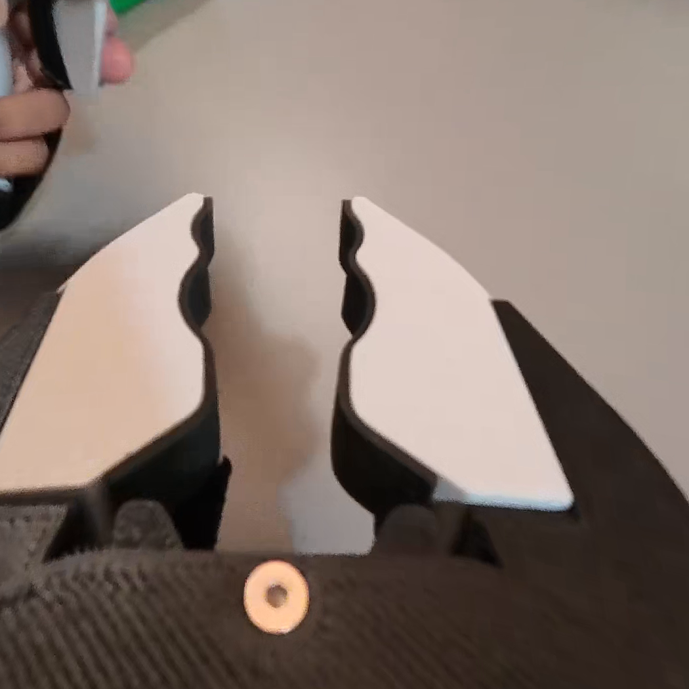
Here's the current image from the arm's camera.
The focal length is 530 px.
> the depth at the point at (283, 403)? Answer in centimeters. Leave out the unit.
20.0
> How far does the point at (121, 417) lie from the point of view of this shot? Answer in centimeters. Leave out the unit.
7.2
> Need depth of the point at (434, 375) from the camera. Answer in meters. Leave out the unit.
0.084
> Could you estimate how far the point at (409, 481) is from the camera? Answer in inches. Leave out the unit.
2.9
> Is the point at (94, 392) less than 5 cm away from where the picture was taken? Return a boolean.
false
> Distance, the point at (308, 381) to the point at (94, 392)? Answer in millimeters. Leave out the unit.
130
